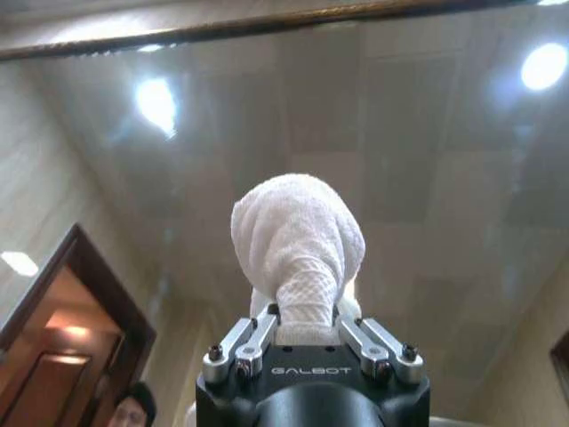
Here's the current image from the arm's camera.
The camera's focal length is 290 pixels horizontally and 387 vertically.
Relative to the camera, the spot at (189,379) sits at a depth of 1.52 m.
